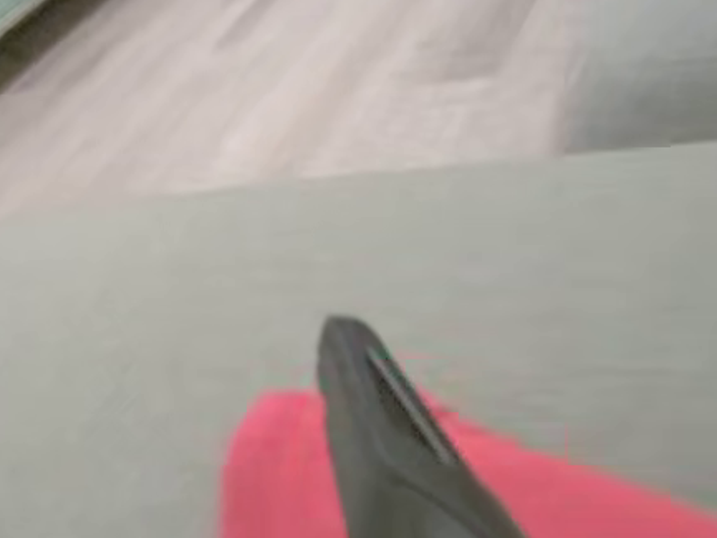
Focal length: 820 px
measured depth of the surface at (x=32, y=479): 307 mm
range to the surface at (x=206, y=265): 394 mm
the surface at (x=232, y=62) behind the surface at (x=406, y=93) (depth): 375 mm
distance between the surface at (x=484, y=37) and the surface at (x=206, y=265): 1063 mm
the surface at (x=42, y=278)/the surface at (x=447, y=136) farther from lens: the surface at (x=447, y=136)
